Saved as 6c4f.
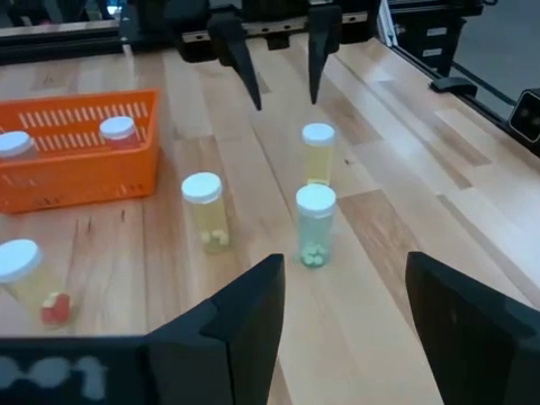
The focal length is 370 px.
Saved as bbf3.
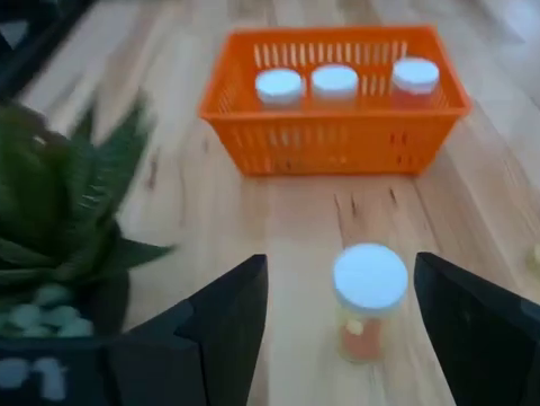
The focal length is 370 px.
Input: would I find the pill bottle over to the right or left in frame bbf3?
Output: Right
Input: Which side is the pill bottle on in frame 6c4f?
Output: Left
